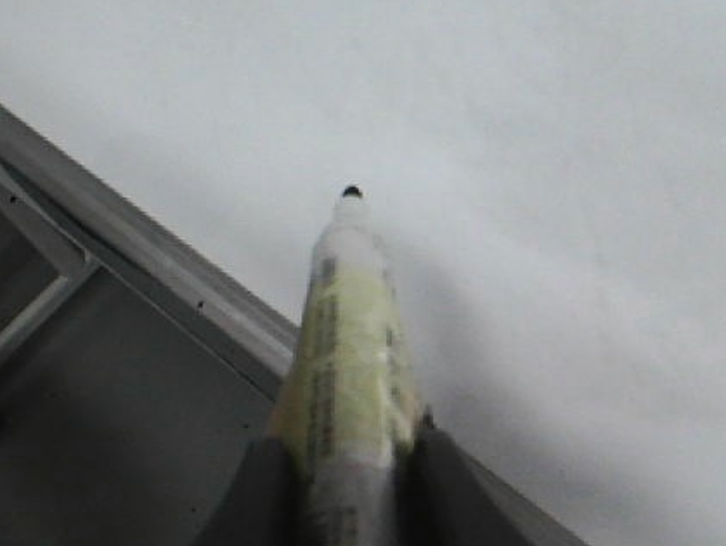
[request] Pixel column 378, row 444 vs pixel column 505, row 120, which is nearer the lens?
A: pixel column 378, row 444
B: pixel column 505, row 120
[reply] A
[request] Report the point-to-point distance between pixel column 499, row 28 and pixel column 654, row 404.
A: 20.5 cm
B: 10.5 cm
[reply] B
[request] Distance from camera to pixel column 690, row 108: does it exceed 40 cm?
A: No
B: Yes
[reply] A
